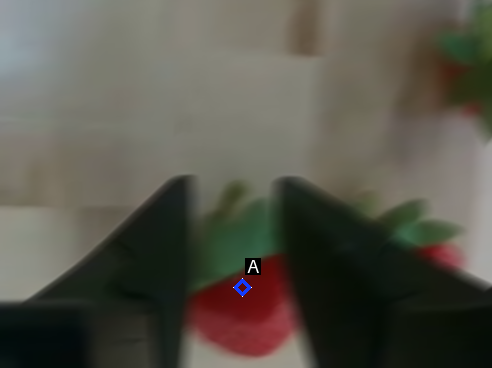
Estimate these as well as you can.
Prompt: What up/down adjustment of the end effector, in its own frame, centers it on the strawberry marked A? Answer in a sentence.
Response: From the hand camera's perspective, the strawberry marked A is offset from the gripper centerline by 2.1cm down.

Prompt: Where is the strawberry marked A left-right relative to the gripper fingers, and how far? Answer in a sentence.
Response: The left/right displacement of the strawberry marked A relative to the tool tip is 0.1cm to the left.

